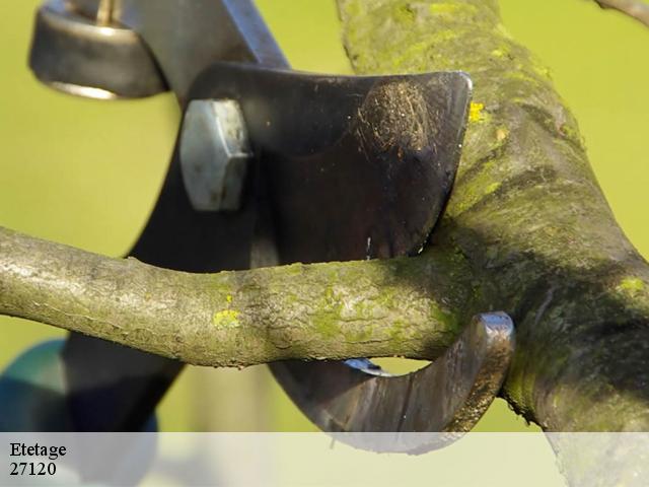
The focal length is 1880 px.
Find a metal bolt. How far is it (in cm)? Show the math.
Pixel: (214, 154)
Opposite edges: (213, 99), (215, 210)
Size in the image = √((215 − 213)² + (210 − 99)²) = 111 px
Physical size ≈ 1.9 cm
Distance from the camera = focal length × physical size ÷ size in the image = 1880 × 1.9 ÷ 111 = 32.2 cm
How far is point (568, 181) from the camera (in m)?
0.265
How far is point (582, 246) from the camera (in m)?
0.248
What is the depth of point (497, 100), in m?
0.287
